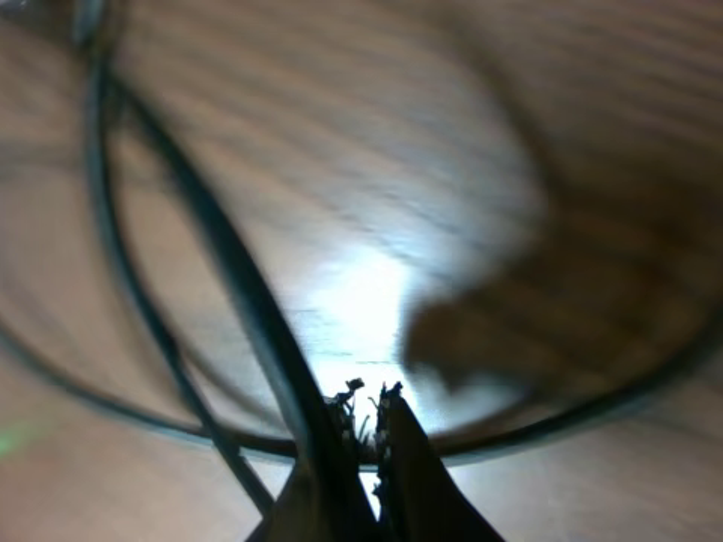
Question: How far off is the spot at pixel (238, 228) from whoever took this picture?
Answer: 12.2 centimeters

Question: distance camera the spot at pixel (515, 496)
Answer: 11.3 centimeters

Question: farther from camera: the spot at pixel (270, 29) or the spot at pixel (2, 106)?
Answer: The spot at pixel (2, 106)

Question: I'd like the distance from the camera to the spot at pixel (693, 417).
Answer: 9.7 centimeters

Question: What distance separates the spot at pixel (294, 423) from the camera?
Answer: 12.9 centimeters

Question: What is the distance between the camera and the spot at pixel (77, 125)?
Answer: 13.2 centimeters

